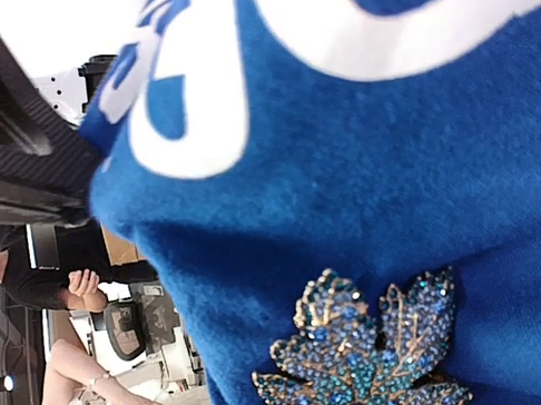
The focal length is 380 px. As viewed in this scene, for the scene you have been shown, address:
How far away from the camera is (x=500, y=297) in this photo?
5.2 cm

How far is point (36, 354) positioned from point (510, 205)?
518.0cm

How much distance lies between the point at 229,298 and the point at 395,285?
0.03 m

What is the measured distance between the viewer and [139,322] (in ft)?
5.75

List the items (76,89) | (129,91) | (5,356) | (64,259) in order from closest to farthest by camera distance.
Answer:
(129,91) < (76,89) < (64,259) < (5,356)

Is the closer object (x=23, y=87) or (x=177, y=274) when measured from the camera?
(x=177, y=274)

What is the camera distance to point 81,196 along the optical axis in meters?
0.08

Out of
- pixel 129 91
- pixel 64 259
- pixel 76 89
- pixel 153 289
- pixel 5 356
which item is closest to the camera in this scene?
pixel 129 91

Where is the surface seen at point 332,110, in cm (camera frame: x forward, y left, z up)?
(5.0, -0.8, 1.2)

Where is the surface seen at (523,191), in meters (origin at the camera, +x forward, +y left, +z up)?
(0.045, -0.035, 0.001)

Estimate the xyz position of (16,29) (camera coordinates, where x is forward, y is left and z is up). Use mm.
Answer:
(519, 447, 310)

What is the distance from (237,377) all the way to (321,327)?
0.02 metres

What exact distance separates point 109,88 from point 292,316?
2.78 inches

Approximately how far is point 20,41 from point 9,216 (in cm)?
67.2

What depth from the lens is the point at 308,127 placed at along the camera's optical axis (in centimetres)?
5.2

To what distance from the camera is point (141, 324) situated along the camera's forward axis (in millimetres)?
1745

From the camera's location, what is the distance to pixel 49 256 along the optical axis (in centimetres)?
96.9

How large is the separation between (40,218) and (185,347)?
1014 millimetres

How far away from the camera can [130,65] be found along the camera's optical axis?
8.4 cm

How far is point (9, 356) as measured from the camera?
351.2 cm

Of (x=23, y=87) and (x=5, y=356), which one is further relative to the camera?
(x=5, y=356)

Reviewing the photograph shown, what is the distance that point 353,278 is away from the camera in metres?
0.06

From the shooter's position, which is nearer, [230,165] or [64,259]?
[230,165]
